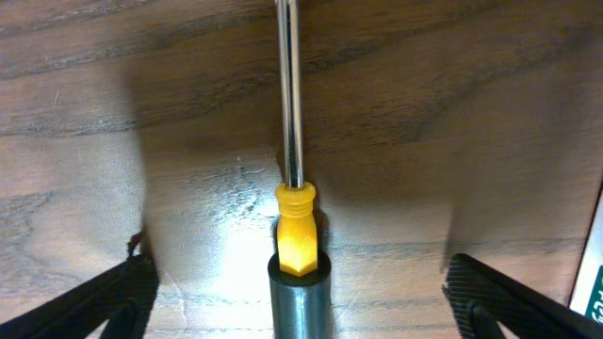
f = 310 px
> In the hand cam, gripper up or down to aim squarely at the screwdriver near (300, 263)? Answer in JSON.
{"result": "up"}
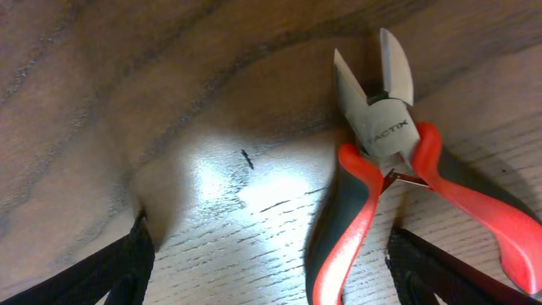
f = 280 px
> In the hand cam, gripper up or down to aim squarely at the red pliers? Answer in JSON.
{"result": "up"}
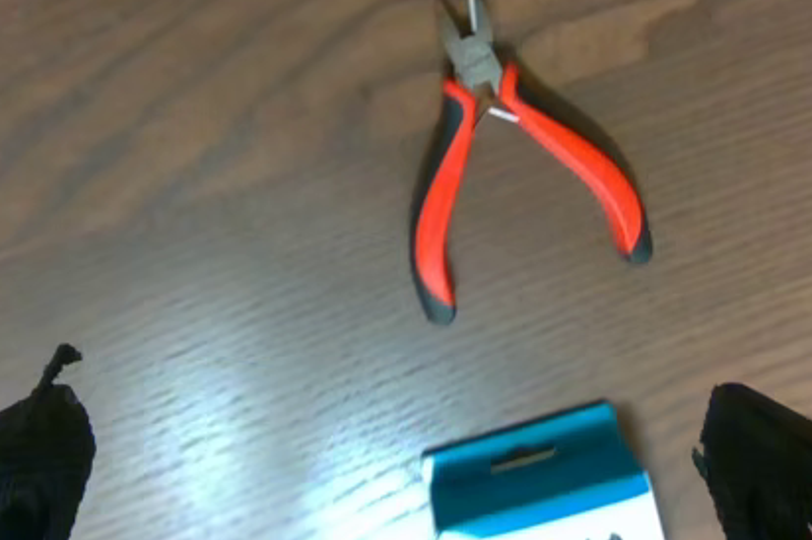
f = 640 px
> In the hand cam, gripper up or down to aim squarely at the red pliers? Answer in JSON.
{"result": "up"}
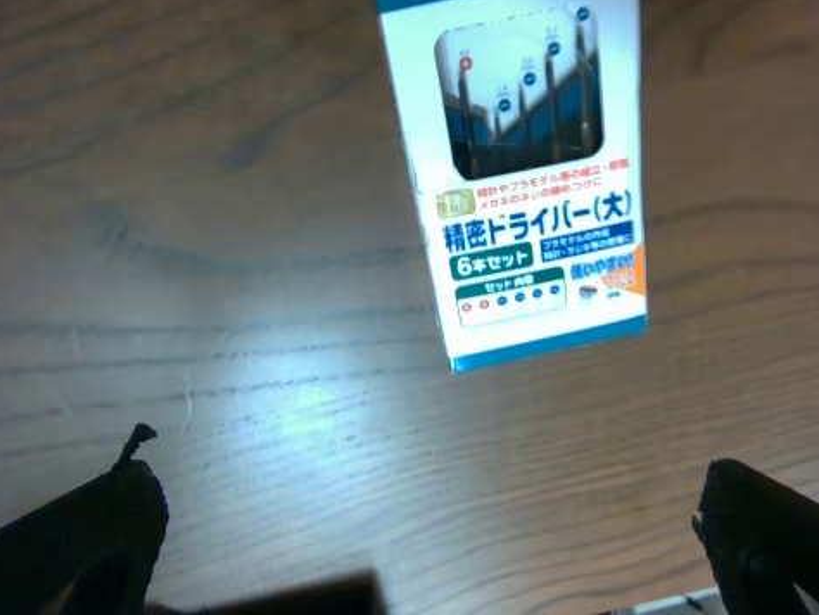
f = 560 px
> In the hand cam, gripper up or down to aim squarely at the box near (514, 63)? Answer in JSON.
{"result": "up"}
